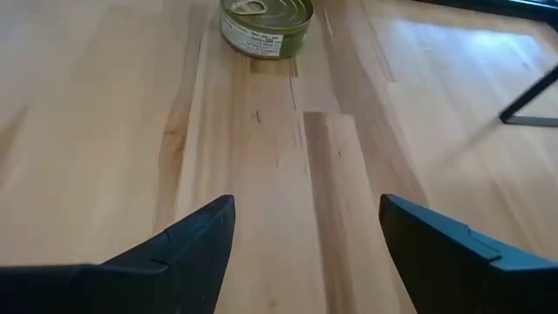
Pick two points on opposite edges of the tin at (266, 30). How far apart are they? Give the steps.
Actual size ≈ 7.8 cm
Edge pixels: (221, 30), (307, 30)
Size in the image = 307 - 221 = 86 px
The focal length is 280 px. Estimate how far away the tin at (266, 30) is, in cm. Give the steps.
Depth = focal length × actual size / size in the image = 280 × 7.8 / 86 = 25.4 cm
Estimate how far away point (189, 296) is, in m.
0.07
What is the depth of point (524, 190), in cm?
23.1
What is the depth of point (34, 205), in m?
0.16
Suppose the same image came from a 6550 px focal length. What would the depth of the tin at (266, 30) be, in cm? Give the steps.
Depth = focal length × actual size / size in the image = 6550 × 7.8 / 86 = 594.1 cm
